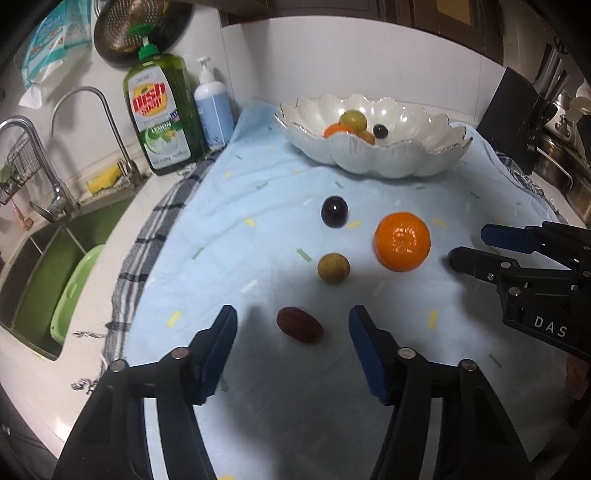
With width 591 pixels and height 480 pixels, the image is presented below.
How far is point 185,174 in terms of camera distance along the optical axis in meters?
0.316

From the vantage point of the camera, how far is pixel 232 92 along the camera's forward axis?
13.82 inches

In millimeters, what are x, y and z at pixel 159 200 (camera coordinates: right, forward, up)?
(-193, 282, 73)

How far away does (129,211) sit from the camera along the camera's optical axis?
0.937 feet

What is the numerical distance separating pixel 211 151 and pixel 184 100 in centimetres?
11.2

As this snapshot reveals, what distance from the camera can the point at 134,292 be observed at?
0.172 m

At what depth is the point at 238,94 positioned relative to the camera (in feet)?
1.165

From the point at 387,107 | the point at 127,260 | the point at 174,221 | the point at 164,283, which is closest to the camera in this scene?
the point at 164,283

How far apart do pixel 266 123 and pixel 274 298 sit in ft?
1.175

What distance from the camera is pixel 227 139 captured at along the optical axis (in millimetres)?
362

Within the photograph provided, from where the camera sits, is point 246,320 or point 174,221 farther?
point 174,221

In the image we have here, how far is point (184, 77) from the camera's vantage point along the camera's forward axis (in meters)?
0.253

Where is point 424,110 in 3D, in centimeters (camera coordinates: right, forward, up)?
(23.8, 30.1, 25.4)

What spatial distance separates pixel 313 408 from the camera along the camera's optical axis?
0.106 meters

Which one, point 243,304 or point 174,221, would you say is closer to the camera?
point 243,304

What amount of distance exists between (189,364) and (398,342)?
0.122m

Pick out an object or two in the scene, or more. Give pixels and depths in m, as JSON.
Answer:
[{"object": "dark red fruit", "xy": [300, 326], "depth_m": 0.132}, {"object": "blue cloth", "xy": [259, 406], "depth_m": 0.108}]

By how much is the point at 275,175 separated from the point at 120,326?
241 mm
